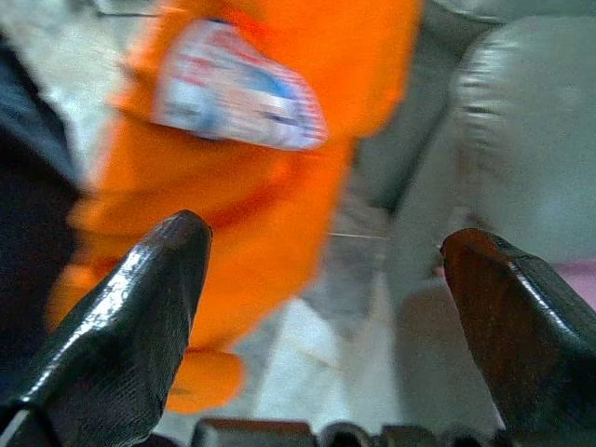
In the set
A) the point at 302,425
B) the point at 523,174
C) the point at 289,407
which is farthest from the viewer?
the point at 289,407

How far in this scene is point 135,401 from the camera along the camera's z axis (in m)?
0.06

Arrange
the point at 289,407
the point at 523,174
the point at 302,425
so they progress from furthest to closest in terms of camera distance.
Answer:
the point at 289,407 > the point at 523,174 > the point at 302,425

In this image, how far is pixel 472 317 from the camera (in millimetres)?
87

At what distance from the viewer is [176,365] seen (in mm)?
82

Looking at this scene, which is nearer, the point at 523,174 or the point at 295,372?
the point at 523,174

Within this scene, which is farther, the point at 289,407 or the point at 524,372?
the point at 289,407

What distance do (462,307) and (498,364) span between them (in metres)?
0.02

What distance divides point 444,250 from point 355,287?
0.76 meters

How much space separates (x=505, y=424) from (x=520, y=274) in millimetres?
31

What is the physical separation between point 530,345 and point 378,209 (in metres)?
0.81

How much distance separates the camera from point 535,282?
6.9 centimetres

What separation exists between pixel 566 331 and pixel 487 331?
21 millimetres

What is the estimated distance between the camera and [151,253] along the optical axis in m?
0.07

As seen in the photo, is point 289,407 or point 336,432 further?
point 289,407

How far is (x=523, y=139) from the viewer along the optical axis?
13.76 inches

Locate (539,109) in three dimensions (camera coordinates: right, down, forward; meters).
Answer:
(0.219, -0.100, 0.342)

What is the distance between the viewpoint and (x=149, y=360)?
0.06 m

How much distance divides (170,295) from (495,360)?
6.7 centimetres

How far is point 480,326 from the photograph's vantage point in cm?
8.4

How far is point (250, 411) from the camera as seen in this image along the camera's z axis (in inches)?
27.91

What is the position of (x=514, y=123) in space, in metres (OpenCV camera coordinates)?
(0.203, -0.090, 0.354)

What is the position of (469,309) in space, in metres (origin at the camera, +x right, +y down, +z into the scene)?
(0.040, 0.021, 0.089)
